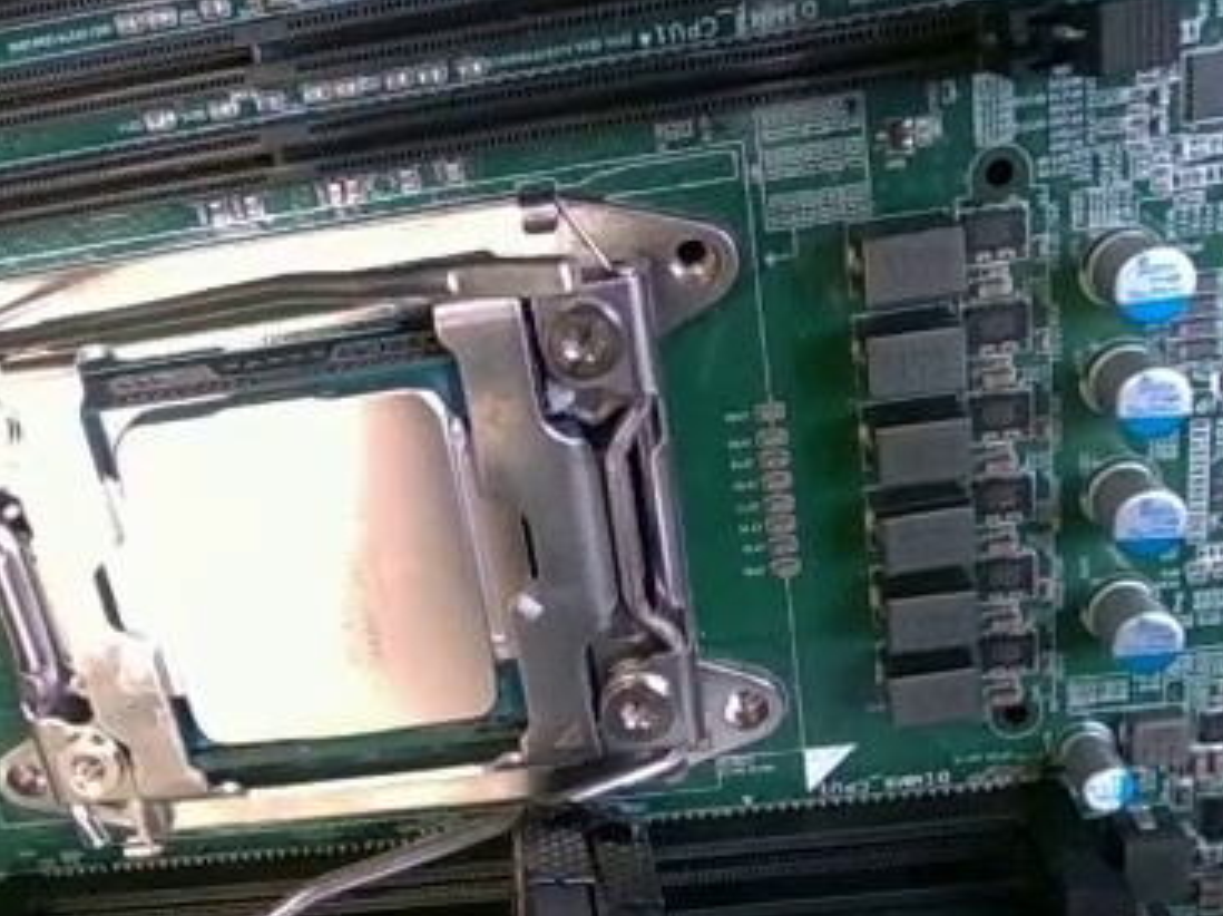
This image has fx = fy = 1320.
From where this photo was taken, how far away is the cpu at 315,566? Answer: Approximately 15.1 centimetres
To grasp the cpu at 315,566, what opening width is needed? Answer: Approximately 4.3 centimetres
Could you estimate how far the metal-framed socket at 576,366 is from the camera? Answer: Approximately 14.1 centimetres
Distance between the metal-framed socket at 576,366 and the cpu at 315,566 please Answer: Approximately 3.8 centimetres
